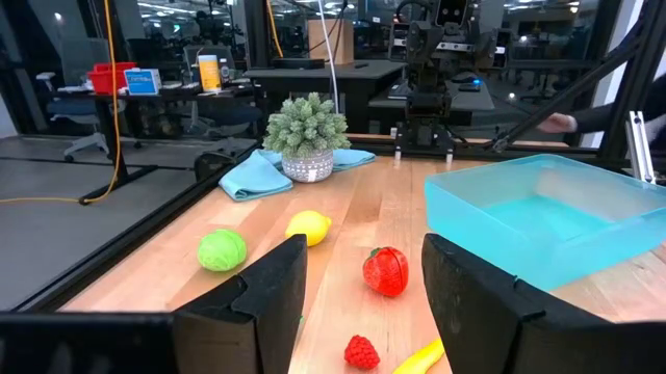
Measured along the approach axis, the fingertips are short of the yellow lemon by 27 cm.
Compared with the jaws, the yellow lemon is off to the left.
